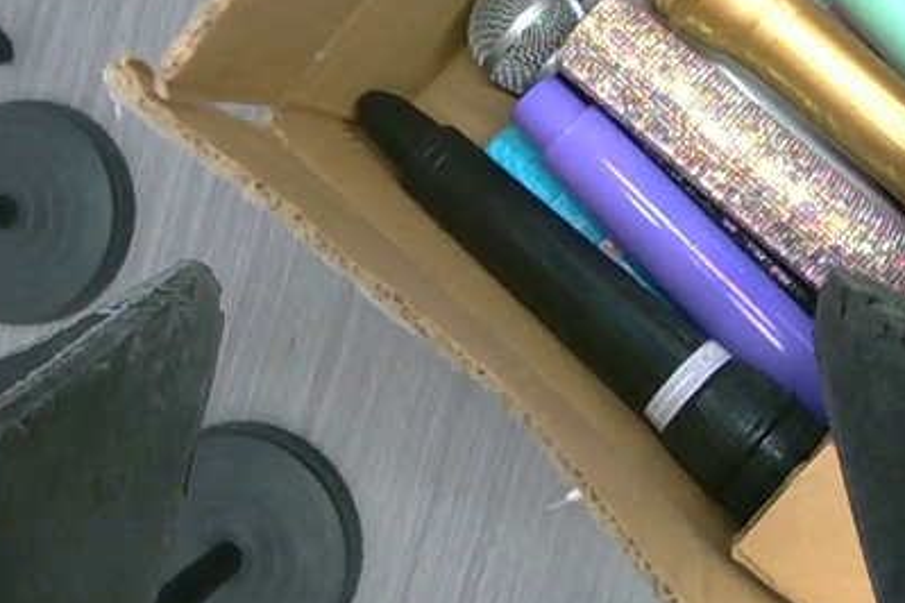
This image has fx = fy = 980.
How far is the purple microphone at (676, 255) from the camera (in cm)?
36.3
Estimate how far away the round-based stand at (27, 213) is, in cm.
46.8
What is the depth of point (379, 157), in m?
0.393
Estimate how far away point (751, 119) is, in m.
0.360
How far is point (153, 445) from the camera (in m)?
0.122
